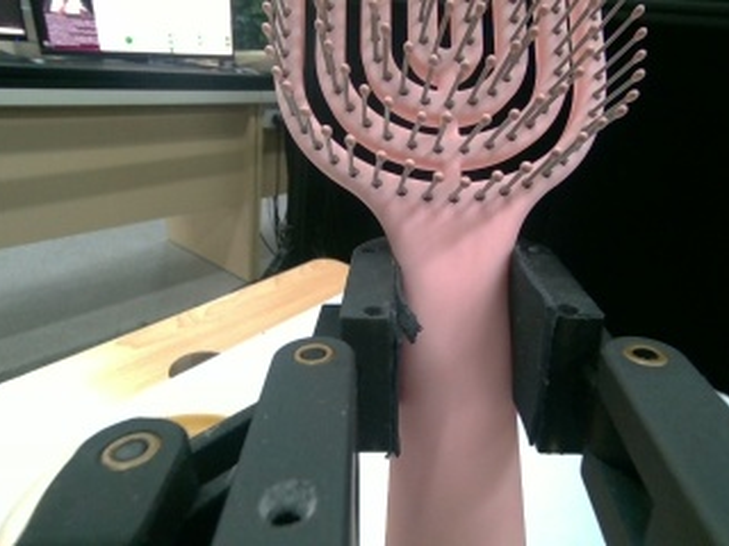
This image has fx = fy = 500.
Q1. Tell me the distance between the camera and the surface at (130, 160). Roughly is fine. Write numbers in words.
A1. One hundred forty-nine centimetres.

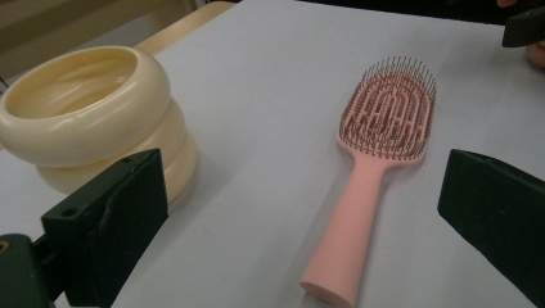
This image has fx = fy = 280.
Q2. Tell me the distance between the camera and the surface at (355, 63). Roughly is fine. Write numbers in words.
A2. Thirty-three centimetres.

